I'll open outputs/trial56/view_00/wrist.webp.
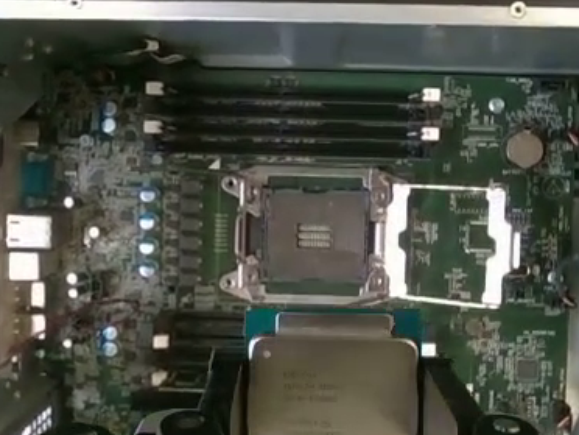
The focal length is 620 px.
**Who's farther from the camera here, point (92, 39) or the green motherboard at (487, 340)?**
the green motherboard at (487, 340)

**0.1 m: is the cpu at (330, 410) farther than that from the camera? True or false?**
true

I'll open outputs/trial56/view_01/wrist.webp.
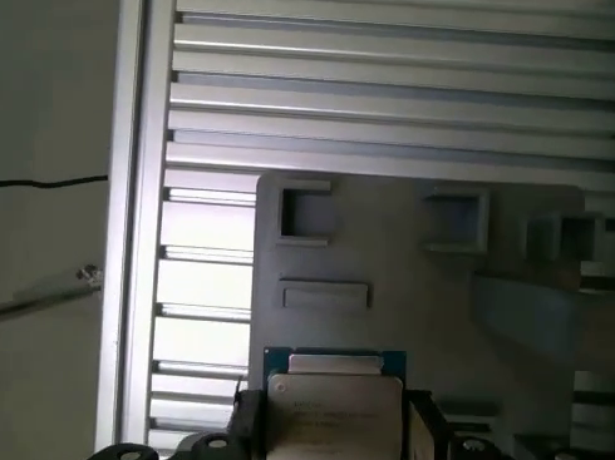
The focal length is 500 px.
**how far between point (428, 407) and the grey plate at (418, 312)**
0.186 m

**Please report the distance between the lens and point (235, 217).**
0.336 m

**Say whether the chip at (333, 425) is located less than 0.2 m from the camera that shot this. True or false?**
true

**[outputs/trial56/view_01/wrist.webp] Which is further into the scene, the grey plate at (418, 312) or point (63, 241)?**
point (63, 241)

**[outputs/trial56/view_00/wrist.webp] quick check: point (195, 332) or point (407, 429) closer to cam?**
point (407, 429)

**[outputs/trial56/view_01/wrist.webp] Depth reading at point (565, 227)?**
0.311 m

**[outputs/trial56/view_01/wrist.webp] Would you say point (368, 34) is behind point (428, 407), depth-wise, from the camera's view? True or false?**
true

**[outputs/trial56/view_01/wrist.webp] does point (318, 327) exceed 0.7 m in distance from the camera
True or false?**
false

